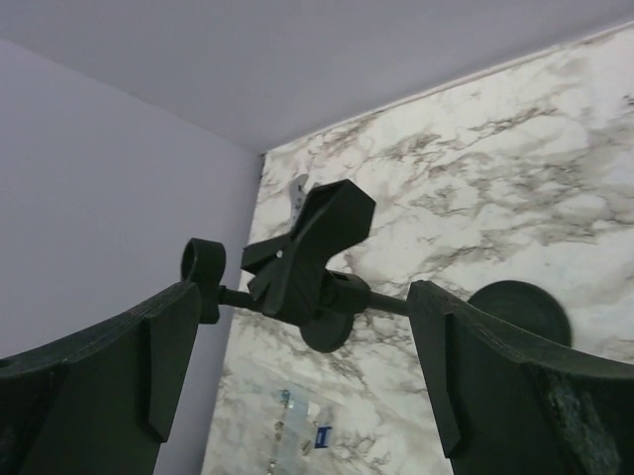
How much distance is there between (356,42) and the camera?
50.6cm

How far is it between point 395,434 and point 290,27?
0.529 meters

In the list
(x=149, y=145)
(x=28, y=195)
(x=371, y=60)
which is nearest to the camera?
(x=371, y=60)

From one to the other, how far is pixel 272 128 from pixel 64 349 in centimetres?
74.1

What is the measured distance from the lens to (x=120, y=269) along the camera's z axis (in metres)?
0.703

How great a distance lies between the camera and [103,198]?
2.263ft

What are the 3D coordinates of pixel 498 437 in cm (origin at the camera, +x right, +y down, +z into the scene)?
(3.6, 4.0, 7.7)

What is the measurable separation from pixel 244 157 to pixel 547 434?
0.879m

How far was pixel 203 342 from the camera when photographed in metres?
0.799

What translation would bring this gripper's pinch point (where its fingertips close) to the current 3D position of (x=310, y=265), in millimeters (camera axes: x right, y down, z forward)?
(2, -7, 45)

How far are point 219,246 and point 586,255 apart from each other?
0.388 meters

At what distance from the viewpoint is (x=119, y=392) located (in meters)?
0.089

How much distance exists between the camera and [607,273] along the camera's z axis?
354mm

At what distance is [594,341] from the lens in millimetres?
348

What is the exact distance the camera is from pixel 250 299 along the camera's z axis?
0.486 meters

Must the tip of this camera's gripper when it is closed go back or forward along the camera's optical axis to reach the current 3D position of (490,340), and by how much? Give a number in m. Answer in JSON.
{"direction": "back", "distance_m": 0.064}

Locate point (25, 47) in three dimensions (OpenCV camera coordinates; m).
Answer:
(-0.483, -0.315, 0.631)

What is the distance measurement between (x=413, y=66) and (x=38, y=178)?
2.007ft

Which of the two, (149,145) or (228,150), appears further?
(228,150)

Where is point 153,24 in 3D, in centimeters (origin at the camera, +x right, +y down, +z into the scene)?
(-23.3, -30.1, 53.8)

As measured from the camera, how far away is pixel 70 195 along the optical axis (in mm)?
656

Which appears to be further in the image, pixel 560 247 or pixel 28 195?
pixel 28 195

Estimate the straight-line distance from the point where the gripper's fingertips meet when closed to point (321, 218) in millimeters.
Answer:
49

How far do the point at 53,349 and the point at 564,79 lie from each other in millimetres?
519

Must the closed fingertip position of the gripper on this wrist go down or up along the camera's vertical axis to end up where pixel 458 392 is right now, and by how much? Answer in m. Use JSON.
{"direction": "down", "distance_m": 0.020}

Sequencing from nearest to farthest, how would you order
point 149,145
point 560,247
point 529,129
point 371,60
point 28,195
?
point 560,247 → point 529,129 → point 371,60 → point 28,195 → point 149,145
